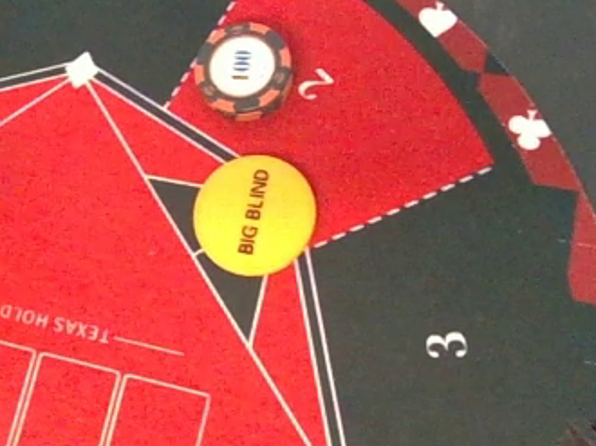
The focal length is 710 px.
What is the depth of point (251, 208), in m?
0.279
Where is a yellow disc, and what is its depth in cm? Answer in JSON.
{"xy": [255, 213], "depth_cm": 27.8}
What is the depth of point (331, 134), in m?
0.285
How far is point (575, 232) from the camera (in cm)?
25.9
